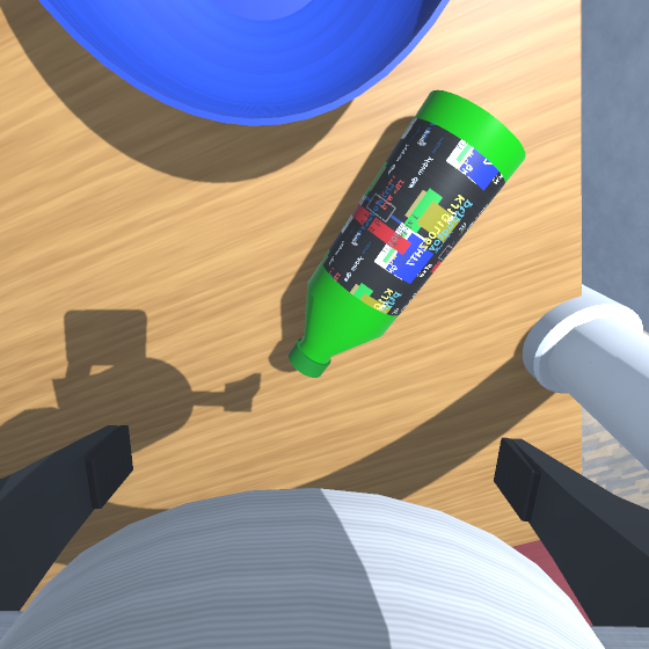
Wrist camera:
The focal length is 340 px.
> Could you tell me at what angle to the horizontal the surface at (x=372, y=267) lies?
22 deg.
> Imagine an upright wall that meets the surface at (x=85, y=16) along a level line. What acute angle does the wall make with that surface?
20 deg.
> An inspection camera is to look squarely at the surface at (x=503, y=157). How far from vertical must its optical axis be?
20 deg.
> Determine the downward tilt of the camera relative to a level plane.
62 deg.
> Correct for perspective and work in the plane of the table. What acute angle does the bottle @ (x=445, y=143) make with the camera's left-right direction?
58 deg.
